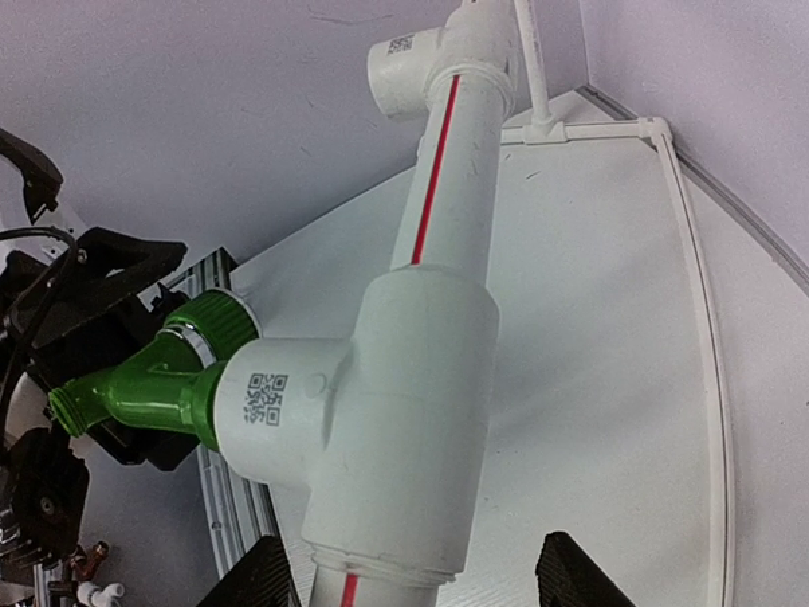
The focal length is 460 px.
* **alignment offset from the gripper axis to the white tee fitting near [399, 390]:** Left 1 cm; up 4 cm
* **viewer distance to the white tee fitting near [399, 390]:** 9 cm
